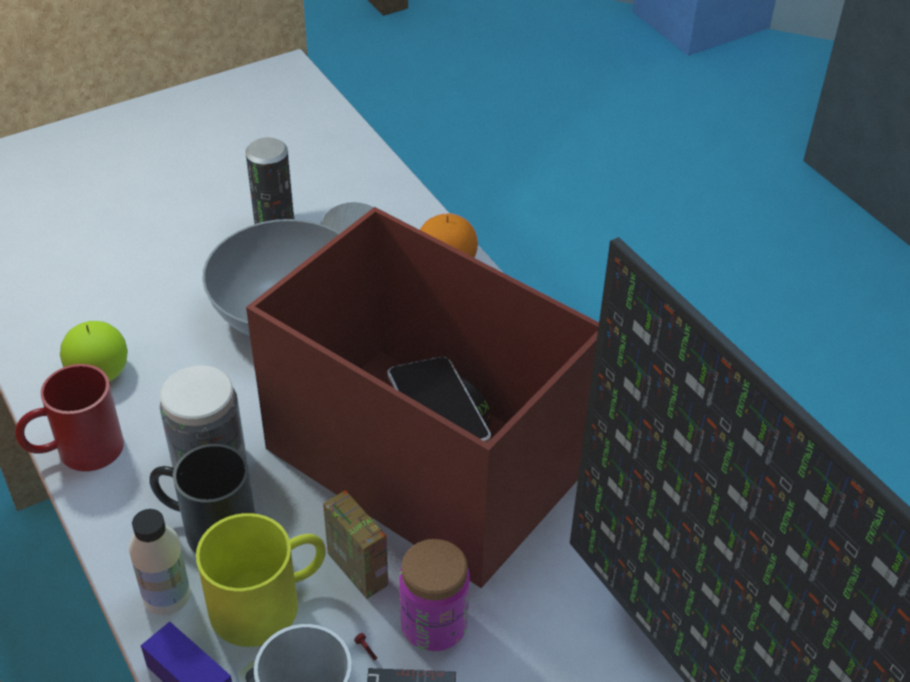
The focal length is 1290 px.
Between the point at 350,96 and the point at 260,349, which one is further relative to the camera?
the point at 350,96

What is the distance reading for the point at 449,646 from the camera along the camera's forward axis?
49.55 inches

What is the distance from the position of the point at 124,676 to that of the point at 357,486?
3.105ft

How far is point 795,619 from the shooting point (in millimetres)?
895

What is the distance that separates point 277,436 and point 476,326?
9.75 inches

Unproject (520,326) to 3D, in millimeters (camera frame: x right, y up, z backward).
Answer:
(68, 15, -1350)

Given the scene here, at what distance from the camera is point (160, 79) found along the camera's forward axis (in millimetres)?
1911

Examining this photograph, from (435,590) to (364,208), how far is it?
2.114 feet

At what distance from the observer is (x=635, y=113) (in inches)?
126.71

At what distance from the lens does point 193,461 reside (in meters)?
1.321

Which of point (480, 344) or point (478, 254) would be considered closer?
point (480, 344)

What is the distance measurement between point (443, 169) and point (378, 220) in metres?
1.673

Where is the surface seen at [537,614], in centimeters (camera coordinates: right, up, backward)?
(8.3, -27.4, -129.7)

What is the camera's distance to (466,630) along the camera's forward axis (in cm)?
127.2

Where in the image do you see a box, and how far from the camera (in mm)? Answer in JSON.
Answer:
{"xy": [356, 543], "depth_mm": 1253}

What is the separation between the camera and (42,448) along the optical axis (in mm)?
1401

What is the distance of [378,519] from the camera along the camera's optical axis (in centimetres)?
137.2

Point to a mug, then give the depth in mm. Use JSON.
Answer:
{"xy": [206, 482], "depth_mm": 1354}

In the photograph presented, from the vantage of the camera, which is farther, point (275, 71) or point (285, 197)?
point (275, 71)
